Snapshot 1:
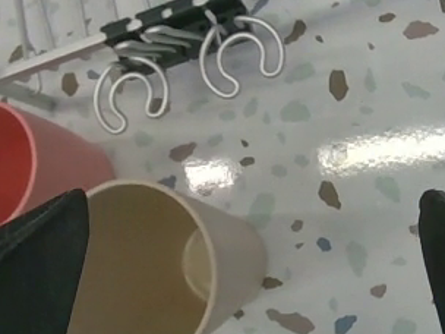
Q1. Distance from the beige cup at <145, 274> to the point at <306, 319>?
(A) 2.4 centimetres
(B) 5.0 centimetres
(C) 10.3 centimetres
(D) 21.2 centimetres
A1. (C) 10.3 centimetres

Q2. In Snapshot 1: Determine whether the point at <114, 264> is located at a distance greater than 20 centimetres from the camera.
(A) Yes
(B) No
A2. (A) Yes

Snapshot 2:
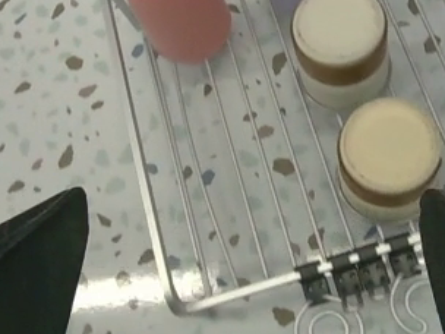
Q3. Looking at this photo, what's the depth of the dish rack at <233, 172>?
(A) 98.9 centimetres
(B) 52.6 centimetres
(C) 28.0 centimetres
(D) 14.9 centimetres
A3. (B) 52.6 centimetres

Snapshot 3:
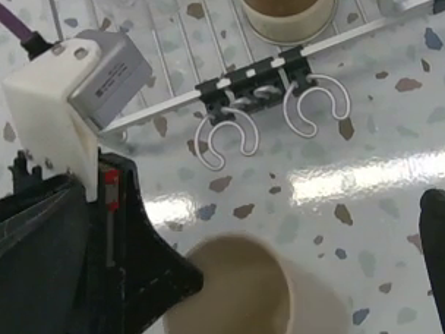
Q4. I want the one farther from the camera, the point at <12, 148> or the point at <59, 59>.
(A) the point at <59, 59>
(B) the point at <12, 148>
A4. (B) the point at <12, 148>

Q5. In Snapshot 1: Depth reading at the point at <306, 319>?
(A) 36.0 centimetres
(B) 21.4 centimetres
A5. (A) 36.0 centimetres

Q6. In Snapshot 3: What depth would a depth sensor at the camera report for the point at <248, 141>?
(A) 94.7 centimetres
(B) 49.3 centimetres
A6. (B) 49.3 centimetres

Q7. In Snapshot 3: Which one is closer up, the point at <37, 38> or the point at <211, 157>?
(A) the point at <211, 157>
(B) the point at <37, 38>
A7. (B) the point at <37, 38>

